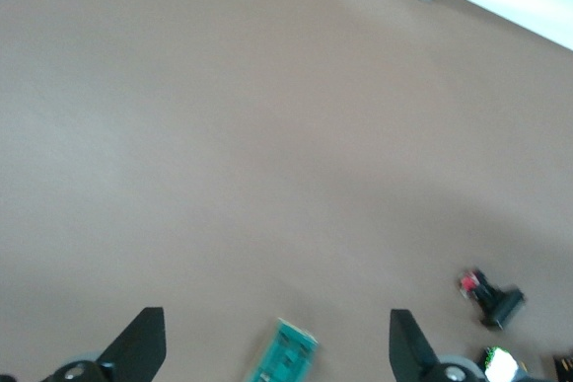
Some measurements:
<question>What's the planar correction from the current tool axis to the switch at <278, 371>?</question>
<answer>left 0.4 in and down 5.2 in</answer>
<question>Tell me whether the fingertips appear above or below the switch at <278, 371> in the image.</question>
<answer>above</answer>
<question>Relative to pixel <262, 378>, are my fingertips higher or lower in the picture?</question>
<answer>higher</answer>
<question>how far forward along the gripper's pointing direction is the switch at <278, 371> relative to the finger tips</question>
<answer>7.4 in</answer>
